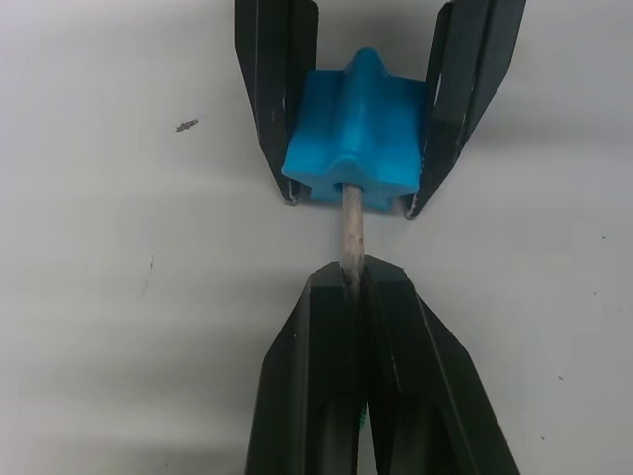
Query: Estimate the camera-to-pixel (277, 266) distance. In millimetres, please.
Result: 109 mm
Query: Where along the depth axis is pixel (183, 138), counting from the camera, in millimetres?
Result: 123 mm
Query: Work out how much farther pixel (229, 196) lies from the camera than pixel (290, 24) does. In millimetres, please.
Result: 29 mm
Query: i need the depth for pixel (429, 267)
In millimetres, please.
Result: 106 mm
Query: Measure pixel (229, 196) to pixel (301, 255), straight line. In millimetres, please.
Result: 28 mm
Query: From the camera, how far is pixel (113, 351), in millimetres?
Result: 108 mm
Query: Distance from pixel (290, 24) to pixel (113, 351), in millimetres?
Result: 97 mm
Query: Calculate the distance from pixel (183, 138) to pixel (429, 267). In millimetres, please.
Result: 84 mm
